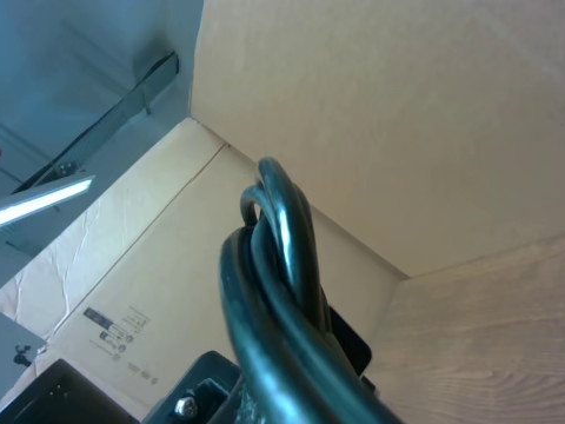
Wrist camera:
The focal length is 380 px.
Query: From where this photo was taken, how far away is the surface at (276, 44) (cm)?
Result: Estimated at 68.9 cm.
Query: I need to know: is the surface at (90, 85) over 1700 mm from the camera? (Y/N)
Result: Y
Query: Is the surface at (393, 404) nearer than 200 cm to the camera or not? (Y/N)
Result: Y
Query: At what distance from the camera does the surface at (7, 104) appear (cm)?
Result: The depth is 369.7 cm.
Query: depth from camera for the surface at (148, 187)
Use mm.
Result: It's about 1250 mm away.
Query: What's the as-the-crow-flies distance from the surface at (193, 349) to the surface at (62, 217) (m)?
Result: Roughly 4.112 m in a straight line.
